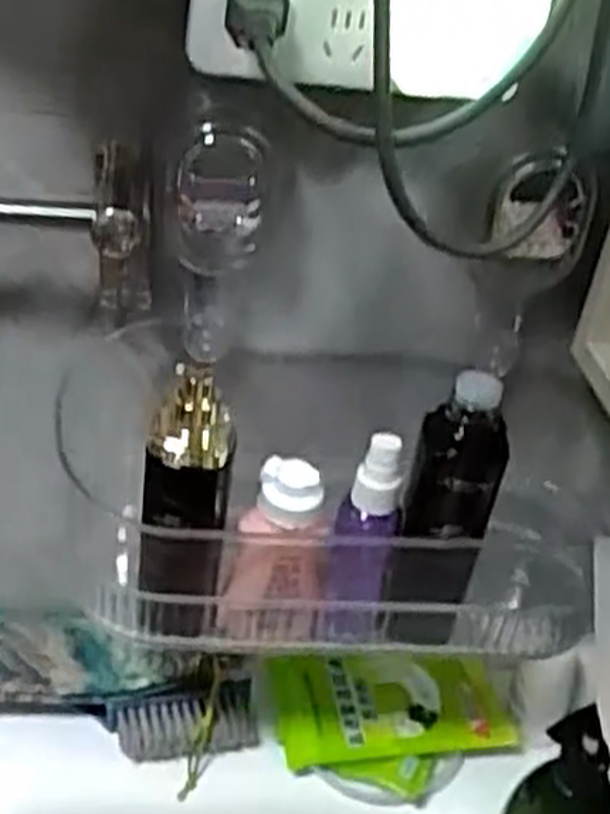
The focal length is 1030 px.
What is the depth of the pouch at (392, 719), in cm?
68.9
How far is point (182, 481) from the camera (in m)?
0.481
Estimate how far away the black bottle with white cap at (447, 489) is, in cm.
50.8
